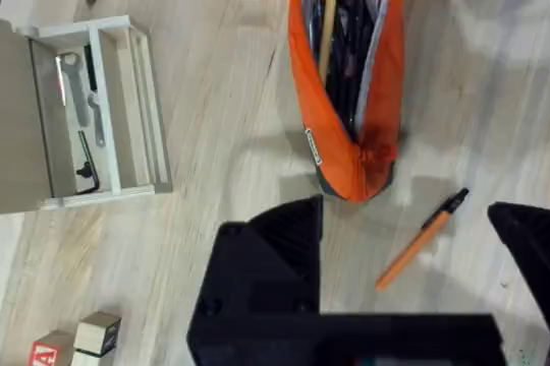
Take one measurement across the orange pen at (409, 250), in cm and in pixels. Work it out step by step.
Physical size ≈ 14.7 cm
Opposite edges: (376, 286), (467, 188)
Size in the image = √((467 − 376)² + (286 − 188)²) = 134 px
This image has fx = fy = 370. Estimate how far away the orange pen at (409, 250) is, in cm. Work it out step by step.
Depth = focal length × physical size ÷ size in the image = 370 × 14.7 ÷ 134 = 40.6 cm
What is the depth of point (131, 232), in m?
0.42
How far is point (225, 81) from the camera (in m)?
0.42
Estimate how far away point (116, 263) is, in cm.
42.4
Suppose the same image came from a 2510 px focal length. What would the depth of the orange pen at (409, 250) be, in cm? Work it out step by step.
Depth = focal length × physical size ÷ size in the image = 2510 × 14.7 ÷ 134 = 275.4 cm
